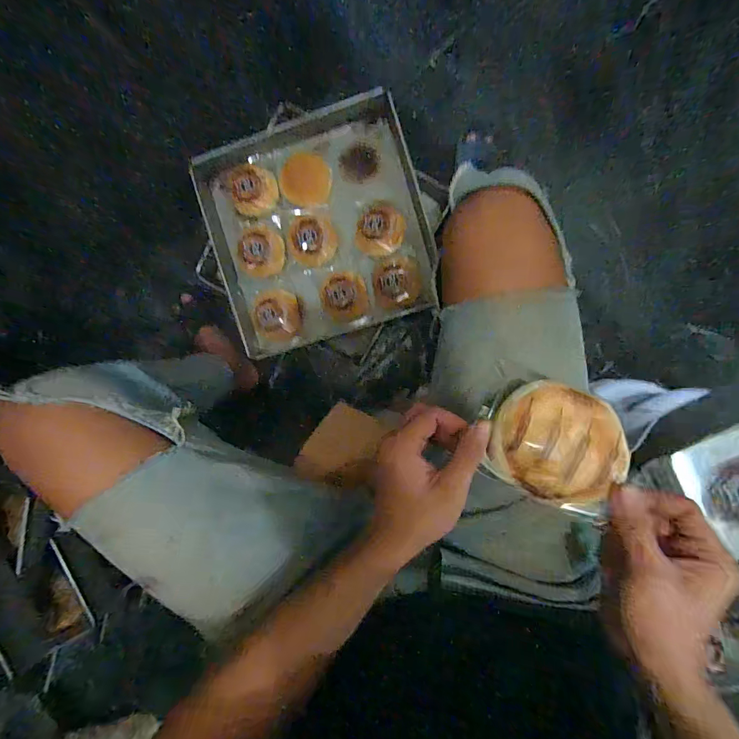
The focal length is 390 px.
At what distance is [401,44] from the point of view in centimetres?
77.3

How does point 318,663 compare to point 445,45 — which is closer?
point 318,663

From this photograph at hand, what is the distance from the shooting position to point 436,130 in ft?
2.77

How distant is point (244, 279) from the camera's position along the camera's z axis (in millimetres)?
818

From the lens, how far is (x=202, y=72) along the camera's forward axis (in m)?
0.73

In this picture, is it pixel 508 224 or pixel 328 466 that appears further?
pixel 328 466

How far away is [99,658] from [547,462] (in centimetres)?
87.6

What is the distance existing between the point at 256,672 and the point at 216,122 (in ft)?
2.92

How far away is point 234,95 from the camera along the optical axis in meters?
0.77

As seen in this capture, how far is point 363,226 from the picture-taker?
776 mm

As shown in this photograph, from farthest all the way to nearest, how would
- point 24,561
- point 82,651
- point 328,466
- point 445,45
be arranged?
point 445,45, point 82,651, point 24,561, point 328,466

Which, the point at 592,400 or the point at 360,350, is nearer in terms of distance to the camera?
the point at 592,400

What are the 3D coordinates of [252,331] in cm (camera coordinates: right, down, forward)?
(-26.0, -8.5, 87.1)

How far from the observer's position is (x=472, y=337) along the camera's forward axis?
38.4 centimetres

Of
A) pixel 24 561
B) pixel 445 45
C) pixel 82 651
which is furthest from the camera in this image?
pixel 445 45

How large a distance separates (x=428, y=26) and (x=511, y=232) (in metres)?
0.66

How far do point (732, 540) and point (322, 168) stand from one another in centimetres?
89.7

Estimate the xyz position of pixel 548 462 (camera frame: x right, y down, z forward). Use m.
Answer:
(0.142, 0.074, 0.310)

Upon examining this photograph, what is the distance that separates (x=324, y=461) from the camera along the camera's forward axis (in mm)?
493

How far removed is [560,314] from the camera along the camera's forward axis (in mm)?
370

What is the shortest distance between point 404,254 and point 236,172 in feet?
1.27

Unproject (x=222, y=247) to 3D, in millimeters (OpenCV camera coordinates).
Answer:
(-319, -266, 849)

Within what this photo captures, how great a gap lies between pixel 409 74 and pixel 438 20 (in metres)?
0.10
